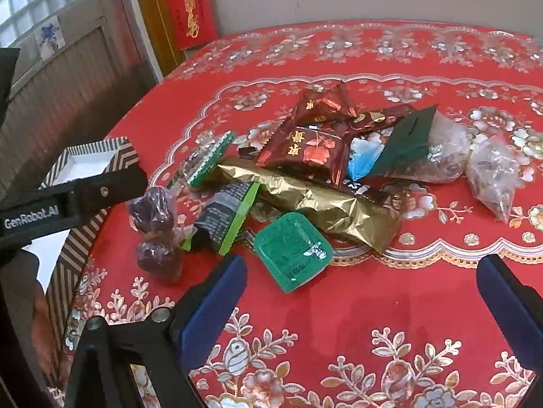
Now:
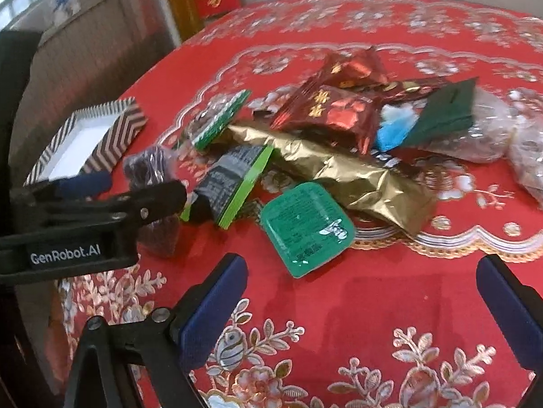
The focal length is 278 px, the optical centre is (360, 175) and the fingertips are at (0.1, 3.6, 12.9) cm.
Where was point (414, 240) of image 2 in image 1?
[384, 255]
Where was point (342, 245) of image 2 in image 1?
[323, 264]
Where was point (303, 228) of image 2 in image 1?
[290, 251]
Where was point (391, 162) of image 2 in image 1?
[361, 189]
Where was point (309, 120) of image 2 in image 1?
[288, 158]
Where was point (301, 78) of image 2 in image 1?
[279, 113]
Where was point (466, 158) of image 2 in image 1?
[428, 180]
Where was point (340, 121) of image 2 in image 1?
[315, 157]
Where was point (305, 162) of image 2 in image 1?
[288, 195]
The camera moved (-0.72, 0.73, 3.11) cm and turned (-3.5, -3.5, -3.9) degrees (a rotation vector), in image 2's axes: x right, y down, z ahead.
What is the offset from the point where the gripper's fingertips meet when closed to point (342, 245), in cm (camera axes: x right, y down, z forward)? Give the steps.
Same point in image 1: (323, 264)
Lens distortion: small
With the camera's turn undone = (323, 264) rotated by (3.5, 3.5, 3.9) degrees = (335, 243)
Disparity in x = 335 − 342 = -7 px, too small to triangulate
Depth by eye ≈ 14.4 cm
Right of the camera = (x − centre x) × depth ÷ focal length = (342 − 360) × 14.4 ÷ 278 = -0.9 cm
Down from the camera = (y − centre y) × depth ÷ focal length = (245 − 175) × 14.4 ÷ 278 = 3.6 cm
Offset = (right, down, depth) − fingertips = (-0.9, 3.6, 14.4) − (0.1, 3.6, 12.9) = (-1.0, 0.0, 1.5) cm
Is that point where the fingertips would close? maybe
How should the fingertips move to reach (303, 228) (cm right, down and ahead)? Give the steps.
Same point in image 1: (290, 251)
Lens distortion: small
With the camera's turn undone = (290, 251) rotated by (3.5, 3.5, 3.9) degrees = (304, 228)
Disparity in x = 304 − 303 = 1 px, too small to triangulate
Depth by eye ≈ 15.2 cm
Right of the camera = (x − centre x) × depth ÷ focal length = (303 − 360) × 15.2 ÷ 278 = -3.1 cm
Down from the camera = (y − centre y) × depth ÷ focal length = (228 − 175) × 15.2 ÷ 278 = 2.9 cm
Offset = (right, down, depth) − fingertips = (-3.1, 2.9, 15.2) − (0.1, 3.6, 12.9) = (-3.2, -0.7, 2.3) cm
Is that point where the fingertips would close? no
